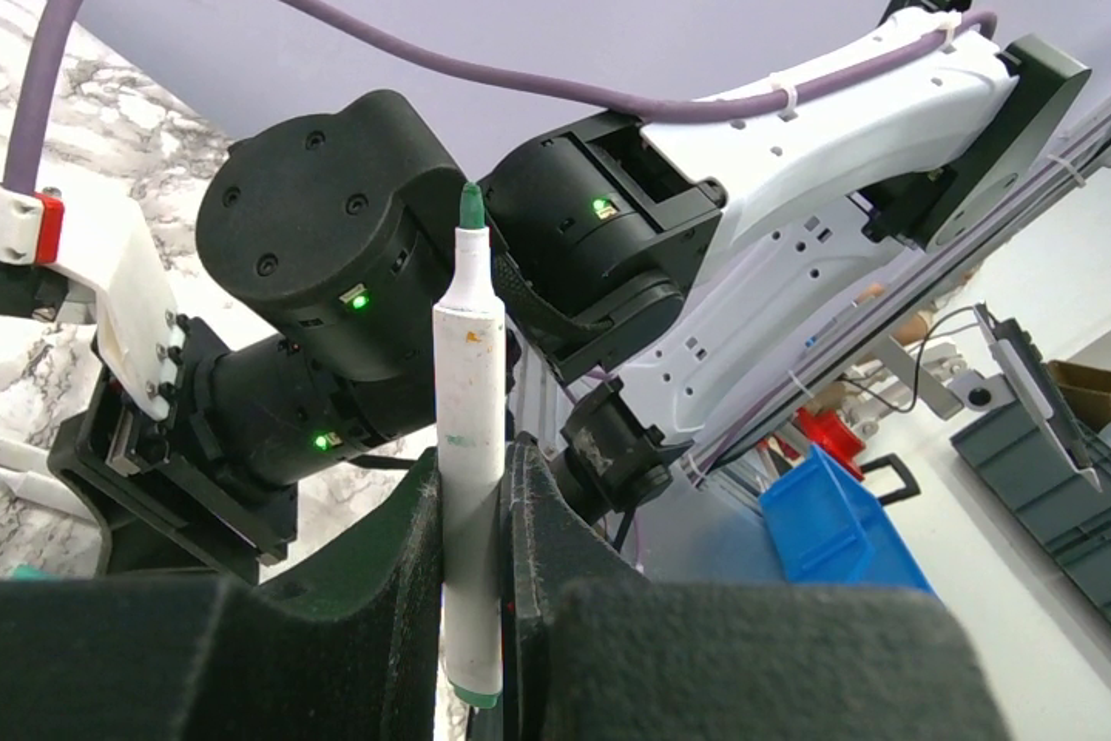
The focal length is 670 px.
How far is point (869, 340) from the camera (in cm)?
76.7
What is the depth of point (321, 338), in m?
0.184
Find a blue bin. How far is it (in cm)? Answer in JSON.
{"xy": [838, 541], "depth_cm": 79.4}
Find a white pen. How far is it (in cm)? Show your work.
Pixel: (469, 309)
Edges: (438, 446), (503, 443)
Size in pixels = √((503 - 438)² + (446 - 443)²) = 65 px
Actual size ≈ 1.1 cm
Depth = focal length · actual size / size in pixels = 670 · 1.1 / 65 = 11.3 cm
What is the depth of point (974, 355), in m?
0.804
